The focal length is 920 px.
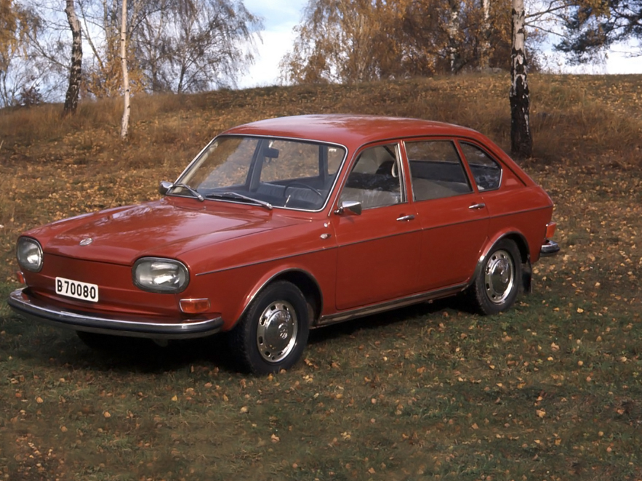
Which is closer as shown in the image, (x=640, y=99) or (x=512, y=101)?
(x=512, y=101)

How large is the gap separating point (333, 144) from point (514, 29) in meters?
11.3

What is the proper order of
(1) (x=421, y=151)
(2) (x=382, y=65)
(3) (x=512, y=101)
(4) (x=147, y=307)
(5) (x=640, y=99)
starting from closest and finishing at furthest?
(4) (x=147, y=307), (1) (x=421, y=151), (3) (x=512, y=101), (5) (x=640, y=99), (2) (x=382, y=65)

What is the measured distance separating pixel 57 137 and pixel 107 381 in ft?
57.7

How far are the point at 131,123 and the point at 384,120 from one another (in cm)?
1747

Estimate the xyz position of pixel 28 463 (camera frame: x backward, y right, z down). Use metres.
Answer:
(-4.82, -1.54, 1.17)

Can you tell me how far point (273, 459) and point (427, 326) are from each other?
3.16 m

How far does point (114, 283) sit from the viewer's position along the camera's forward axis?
5847 millimetres

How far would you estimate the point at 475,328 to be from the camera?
307 inches

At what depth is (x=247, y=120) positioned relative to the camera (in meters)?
24.0

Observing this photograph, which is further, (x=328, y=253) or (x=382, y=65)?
(x=382, y=65)

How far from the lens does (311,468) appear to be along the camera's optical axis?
4.87 m

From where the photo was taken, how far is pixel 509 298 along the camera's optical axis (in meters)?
8.38

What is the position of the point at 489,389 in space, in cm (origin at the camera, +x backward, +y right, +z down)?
(-625, 114, 101)

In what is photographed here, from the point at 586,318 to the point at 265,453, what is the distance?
4.08 meters

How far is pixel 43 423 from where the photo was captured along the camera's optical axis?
5.41 m

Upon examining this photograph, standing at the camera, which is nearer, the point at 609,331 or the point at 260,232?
the point at 260,232

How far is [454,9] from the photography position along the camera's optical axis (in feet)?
104

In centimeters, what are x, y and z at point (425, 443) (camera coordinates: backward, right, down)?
(-523, 59, 115)

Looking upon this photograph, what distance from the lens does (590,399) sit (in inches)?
238

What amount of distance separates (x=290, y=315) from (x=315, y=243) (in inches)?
21.1

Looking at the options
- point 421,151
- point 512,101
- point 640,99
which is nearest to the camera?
point 421,151

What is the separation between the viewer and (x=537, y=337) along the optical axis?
7.54 meters
